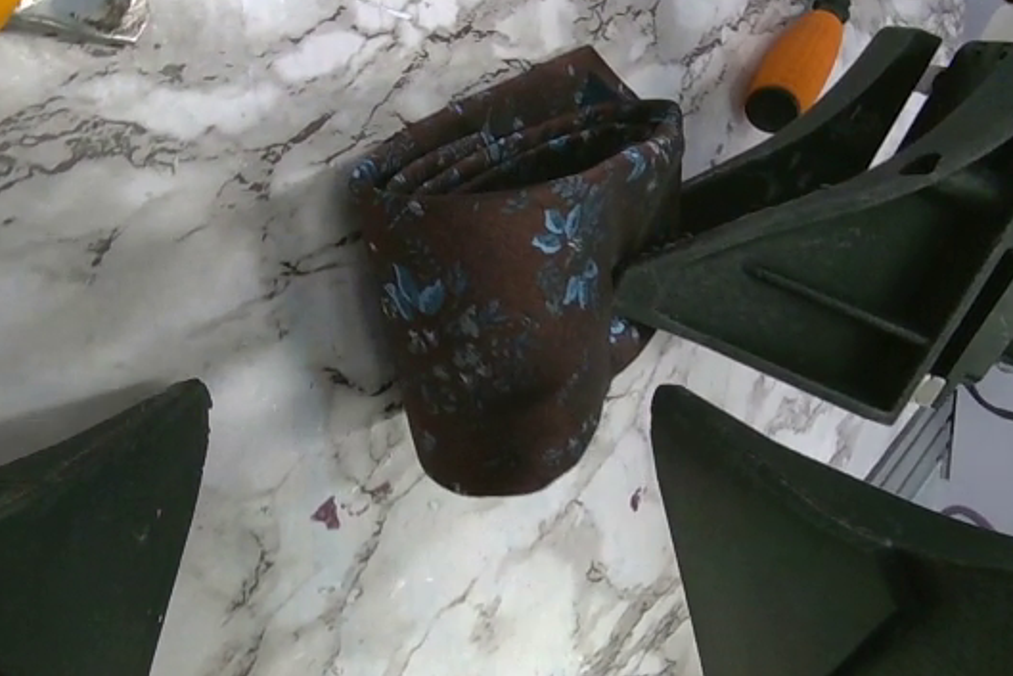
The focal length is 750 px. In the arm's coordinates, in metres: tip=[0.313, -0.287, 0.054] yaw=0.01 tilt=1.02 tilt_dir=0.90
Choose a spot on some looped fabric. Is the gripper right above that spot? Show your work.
Looped fabric: pixel (508, 205)
Spot straight below the gripper: (310, 369)
Error right in the image ≈ 0.015 m
Error up in the image ≈ 0.038 m
Image right, in the arm's axes = (cos(yaw), sin(yaw)) = (cos(0.01), sin(0.01)) = (1.000, 0.010)
Image up, in the arm's axes = (-sin(yaw), cos(yaw)) = (-0.010, 1.000)
Move = error right × image right + error up × image up = 0.015 × (1.000, 0.010) + 0.038 × (-0.010, 1.000) = (0.015, 0.038) m
Goal = tip + move = (0.313, -0.287) + (0.015, 0.038) = (0.328, -0.249) m
Length of the move = √(0.015² + 0.038²) = 0.041 m
Lined up (within 0.02 m)? 0.041 ≥ 0.02, so no
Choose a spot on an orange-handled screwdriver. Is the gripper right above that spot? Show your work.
Orange-handled screwdriver: pixel (793, 71)
Spot straight below the gripper: (310, 369)
Error right in the image ≈ 0.215 m
Error up in the image ≈ 0.089 m
Image right, in the arm's axes = (cos(yaw), sin(yaw)) = (cos(0.01), sin(0.01)) = (1.000, 0.010)
Image up, in the arm's axes = (-sin(yaw), cos(yaw)) = (-0.010, 1.000)
Move = error right × image right + error up × image up = 0.215 × (1.000, 0.010) + 0.089 × (-0.010, 1.000) = (0.214, 0.091) m
Goal = tip + move = (0.313, -0.287) + (0.214, 0.091) = (0.527, -0.196) m
Length of the move = √(0.214² + 0.091²) = 0.233 m
Lined up (within 0.02 m)? 0.233 ≥ 0.02, so no
